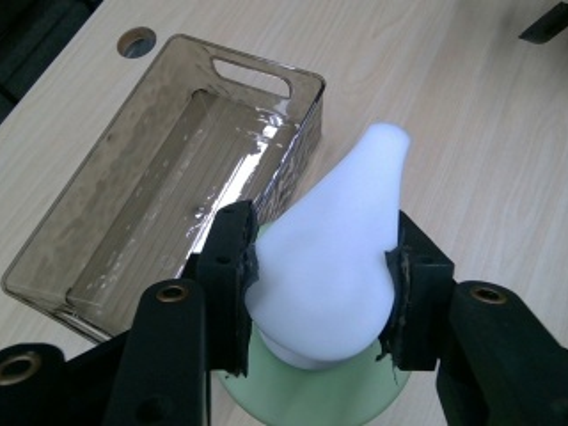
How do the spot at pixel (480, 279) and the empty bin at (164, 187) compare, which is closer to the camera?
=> spot at pixel (480, 279)
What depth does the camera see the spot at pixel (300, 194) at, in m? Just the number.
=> 0.366
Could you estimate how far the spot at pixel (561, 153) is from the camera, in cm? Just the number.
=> 36.2
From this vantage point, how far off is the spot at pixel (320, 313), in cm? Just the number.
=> 8.8
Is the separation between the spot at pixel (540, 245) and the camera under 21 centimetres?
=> No
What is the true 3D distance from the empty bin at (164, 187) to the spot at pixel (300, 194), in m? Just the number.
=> 0.135
